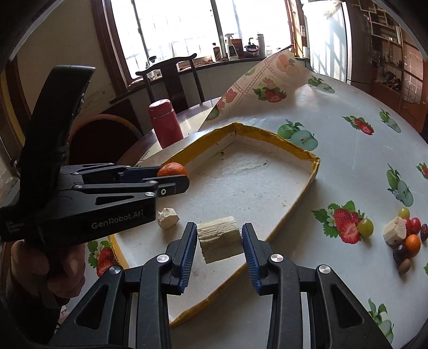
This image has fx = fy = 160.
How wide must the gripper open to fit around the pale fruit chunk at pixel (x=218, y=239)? About 2.9 centimeters
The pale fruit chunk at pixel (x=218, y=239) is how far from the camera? About 11.0 centimeters
